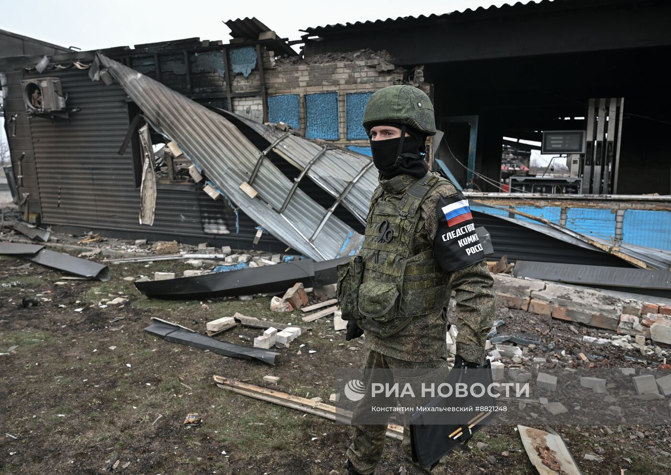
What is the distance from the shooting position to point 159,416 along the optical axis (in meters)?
3.13

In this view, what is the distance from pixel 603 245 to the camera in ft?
20.2

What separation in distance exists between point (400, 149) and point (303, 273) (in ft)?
12.2

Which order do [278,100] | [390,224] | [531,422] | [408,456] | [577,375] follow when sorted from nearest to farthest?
[390,224]
[408,456]
[531,422]
[577,375]
[278,100]

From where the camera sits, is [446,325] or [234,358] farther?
[234,358]

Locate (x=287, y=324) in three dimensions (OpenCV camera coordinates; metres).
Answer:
(-0.55, 1.01, 4.78)

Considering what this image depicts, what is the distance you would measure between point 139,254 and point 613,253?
8.20 m

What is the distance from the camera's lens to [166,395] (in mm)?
3408

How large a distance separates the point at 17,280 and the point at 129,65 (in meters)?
4.94

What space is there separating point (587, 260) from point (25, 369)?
7362 mm

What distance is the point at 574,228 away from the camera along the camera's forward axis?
6.52m

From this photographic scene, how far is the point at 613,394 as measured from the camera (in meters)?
3.40

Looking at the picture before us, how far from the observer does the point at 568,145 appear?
739 centimetres

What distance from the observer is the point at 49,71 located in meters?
9.37

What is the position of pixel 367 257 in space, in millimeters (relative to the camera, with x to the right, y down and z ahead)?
(165, 106, 2143)

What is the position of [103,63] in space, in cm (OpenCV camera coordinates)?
(-458, -344, 817)

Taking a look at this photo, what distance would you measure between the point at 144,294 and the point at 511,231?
5.81m

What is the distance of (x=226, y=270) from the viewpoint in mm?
6602

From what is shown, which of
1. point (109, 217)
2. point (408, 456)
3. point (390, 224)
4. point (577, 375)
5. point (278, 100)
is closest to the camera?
point (390, 224)

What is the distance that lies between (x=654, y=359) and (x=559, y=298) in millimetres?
1098

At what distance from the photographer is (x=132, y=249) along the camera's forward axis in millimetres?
8578

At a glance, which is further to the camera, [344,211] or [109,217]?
[109,217]

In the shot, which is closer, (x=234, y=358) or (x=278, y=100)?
(x=234, y=358)
